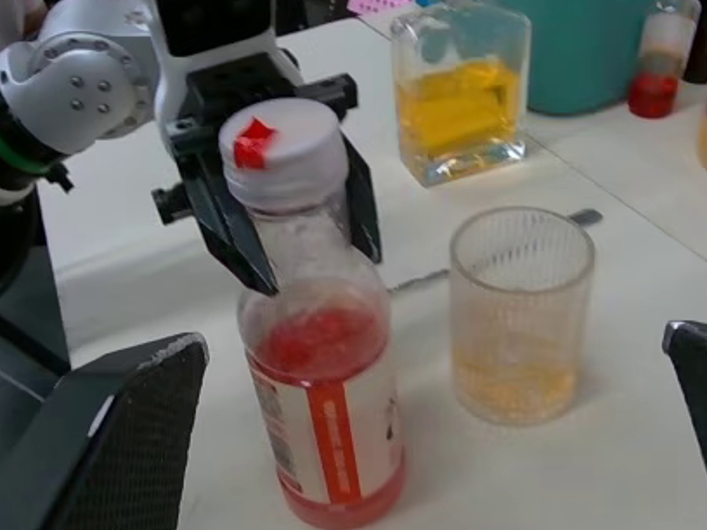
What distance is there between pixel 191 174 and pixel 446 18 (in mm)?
299

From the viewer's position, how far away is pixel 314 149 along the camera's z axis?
211 millimetres

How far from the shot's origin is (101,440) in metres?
0.066

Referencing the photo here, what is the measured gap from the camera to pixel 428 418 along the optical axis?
367 millimetres

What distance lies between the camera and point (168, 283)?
1.551 feet

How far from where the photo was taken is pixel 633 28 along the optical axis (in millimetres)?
572

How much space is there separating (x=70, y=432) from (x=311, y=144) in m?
0.154

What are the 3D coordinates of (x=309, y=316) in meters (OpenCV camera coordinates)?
(-0.016, 0.019, 0.247)

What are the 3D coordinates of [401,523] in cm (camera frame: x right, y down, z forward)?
(2.2, 12.3, 31.8)

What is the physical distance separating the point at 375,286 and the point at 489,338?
88 millimetres

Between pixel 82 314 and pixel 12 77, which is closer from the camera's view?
pixel 12 77

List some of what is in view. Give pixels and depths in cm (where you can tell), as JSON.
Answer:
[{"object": "little yellow liquid", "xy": [512, 383], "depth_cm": 33.8}, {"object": "glass", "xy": [522, 317]}]

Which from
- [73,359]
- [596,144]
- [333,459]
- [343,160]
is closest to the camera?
[343,160]

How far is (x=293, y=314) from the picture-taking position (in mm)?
246

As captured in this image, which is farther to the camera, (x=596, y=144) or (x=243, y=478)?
(x=596, y=144)

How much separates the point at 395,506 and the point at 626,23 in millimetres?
445

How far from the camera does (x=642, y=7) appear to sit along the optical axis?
56.0 cm

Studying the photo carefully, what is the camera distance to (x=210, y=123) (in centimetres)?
26.7
